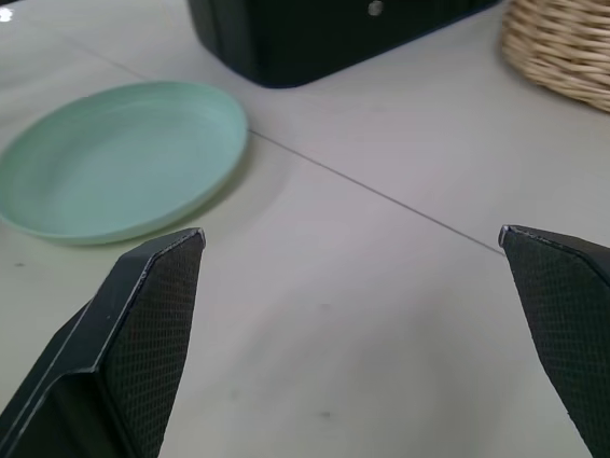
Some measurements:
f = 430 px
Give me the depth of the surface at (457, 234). 268 millimetres
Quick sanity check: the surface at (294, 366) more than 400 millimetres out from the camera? no
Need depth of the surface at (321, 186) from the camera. 307 millimetres
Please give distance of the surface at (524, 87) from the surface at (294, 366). 335 millimetres
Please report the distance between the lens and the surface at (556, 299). 84 millimetres
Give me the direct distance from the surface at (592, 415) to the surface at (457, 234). 202 millimetres
